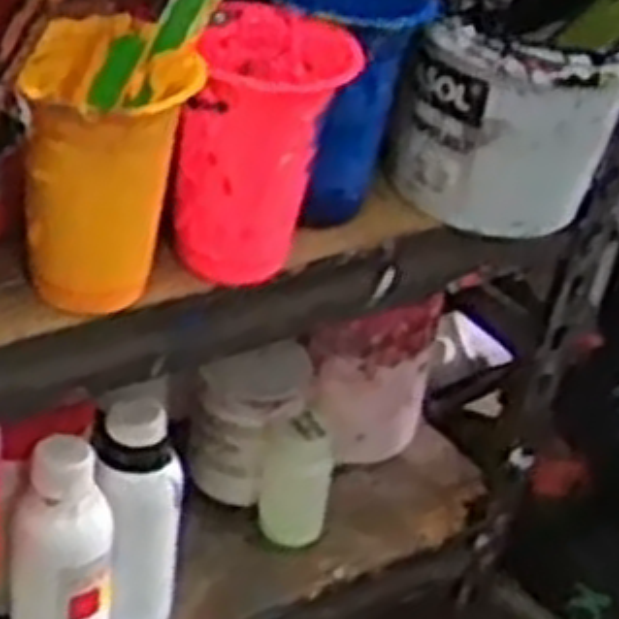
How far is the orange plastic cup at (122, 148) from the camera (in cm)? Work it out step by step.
Opposite edges: (130, 16), (49, 307)
Actual size ≈ 13.9 cm
Size in the image = √((130 - 49)² + (307 - 16)²) = 302 px
Focal length ≈ 1460 px
Distance = focal length × actual size / size in the image = 1460 × 13.9 / 302 = 67.2 cm
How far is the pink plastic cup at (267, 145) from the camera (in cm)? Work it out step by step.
Opposite edges: (296, 13), (194, 278)
Actual size ≈ 13.9 cm
Size in the image = √((296 - 194)² + (278 - 13)²) = 284 px
Distance = focal length × actual size / size in the image = 1460 × 13.9 / 284 = 71.5 cm
